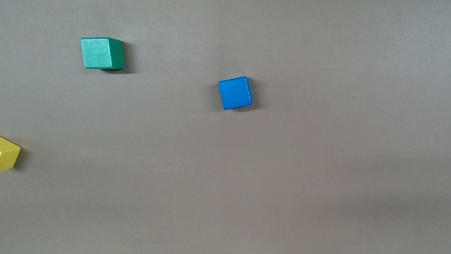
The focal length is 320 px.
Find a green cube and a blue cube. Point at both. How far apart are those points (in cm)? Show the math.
Green cube: pixel (103, 54), depth ≈ 52.8 cm
Blue cube: pixel (236, 93), depth ≈ 54.9 cm
Gap in the image plane ≈ 23.0 cm
Depth gap = 54.9 - 52.8 = 2.1 cm
Straight-line distance = √(gap in the image plane² + depth gap²) = √(23.0² + 2.1²) = 23.1 cm
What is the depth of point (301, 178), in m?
0.63
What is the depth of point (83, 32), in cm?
56.6
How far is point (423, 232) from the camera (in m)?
0.66
